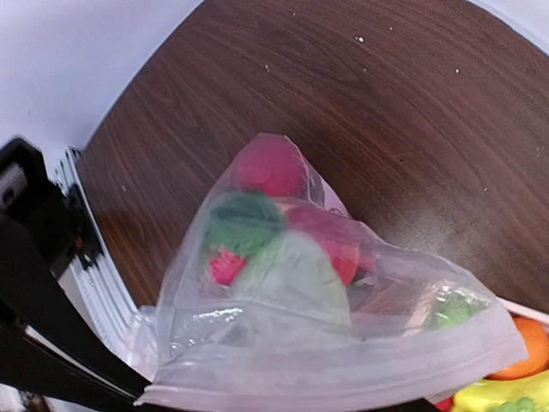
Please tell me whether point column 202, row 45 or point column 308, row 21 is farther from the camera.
point column 202, row 45
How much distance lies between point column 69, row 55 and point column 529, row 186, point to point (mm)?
780
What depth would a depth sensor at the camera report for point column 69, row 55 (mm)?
428
